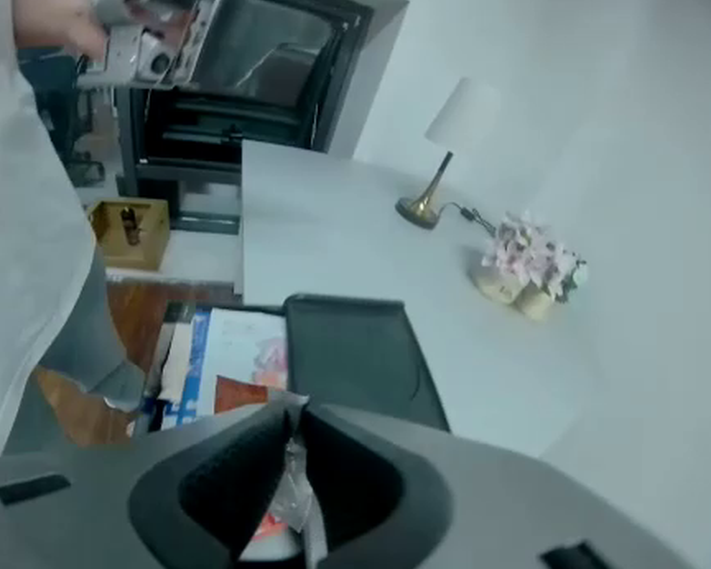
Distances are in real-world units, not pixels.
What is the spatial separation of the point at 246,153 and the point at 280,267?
48.9 centimetres

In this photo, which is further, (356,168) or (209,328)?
(356,168)

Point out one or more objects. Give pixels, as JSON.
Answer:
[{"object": "small silvery packet", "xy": [293, 494]}]

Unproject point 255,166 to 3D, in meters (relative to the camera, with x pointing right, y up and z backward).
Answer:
(-0.252, 0.317, -0.579)

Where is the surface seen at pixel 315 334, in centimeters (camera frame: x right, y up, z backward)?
(-3.6, -4.7, -22.5)

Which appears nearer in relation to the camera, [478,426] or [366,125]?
[478,426]

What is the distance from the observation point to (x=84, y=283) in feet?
0.55

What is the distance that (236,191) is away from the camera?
1.20 meters

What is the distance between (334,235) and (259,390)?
1.161 feet

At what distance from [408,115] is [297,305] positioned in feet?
3.06

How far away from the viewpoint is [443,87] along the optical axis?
2.597 ft

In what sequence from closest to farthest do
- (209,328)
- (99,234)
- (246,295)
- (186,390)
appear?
1. (186,390)
2. (209,328)
3. (246,295)
4. (99,234)

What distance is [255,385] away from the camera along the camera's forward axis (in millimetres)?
183

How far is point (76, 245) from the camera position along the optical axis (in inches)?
6.21

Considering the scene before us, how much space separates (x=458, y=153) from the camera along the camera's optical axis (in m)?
0.53

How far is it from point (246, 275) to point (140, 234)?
0.89m

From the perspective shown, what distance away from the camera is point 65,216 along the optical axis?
14.6 cm

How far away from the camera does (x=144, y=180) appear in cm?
88.4
